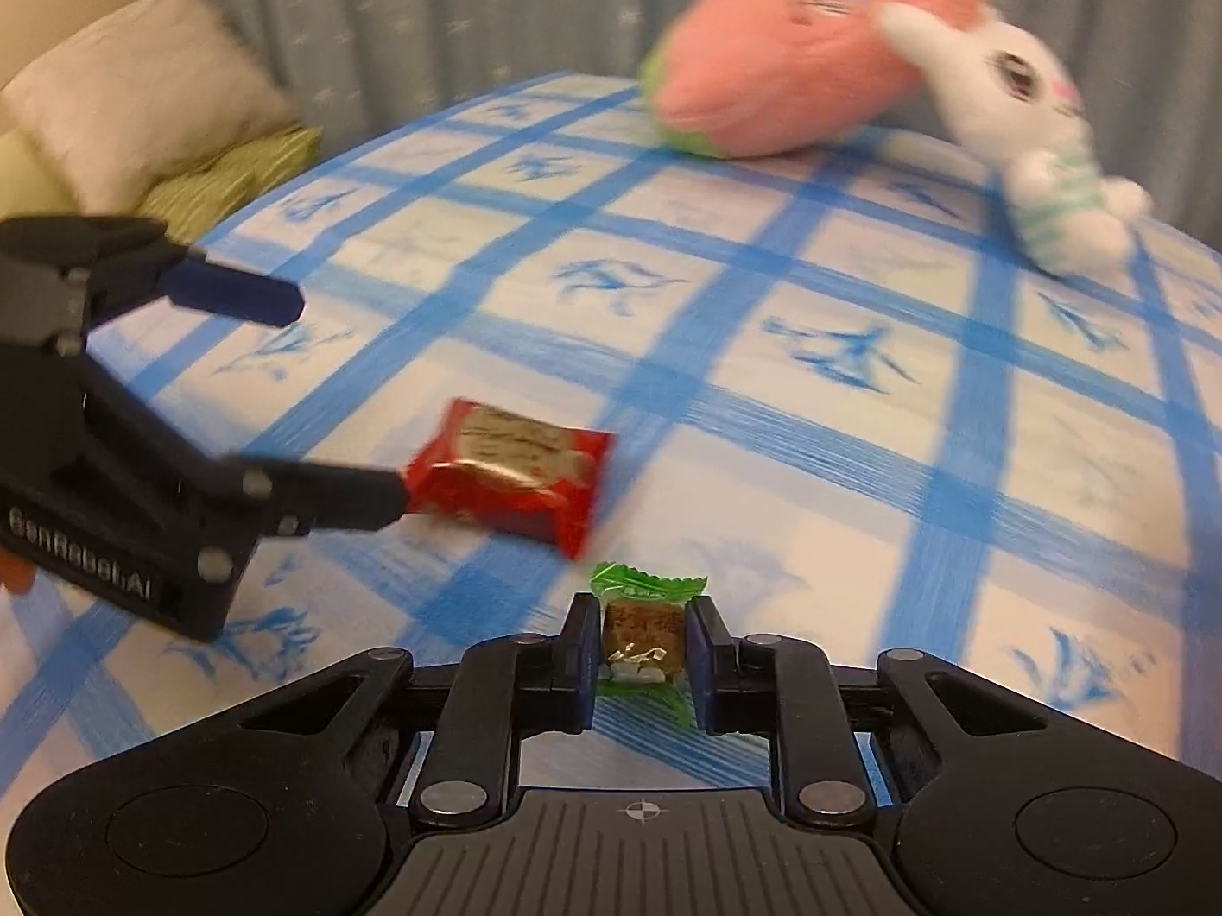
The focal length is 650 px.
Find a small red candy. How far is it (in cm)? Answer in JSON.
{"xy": [497, 469], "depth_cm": 18.4}
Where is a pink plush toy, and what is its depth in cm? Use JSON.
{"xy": [765, 67], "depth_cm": 32.5}
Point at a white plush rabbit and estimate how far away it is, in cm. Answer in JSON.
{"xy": [1005, 98], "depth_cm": 26.1}
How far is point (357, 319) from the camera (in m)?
0.28
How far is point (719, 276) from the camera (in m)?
0.30
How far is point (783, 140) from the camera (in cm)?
37.8
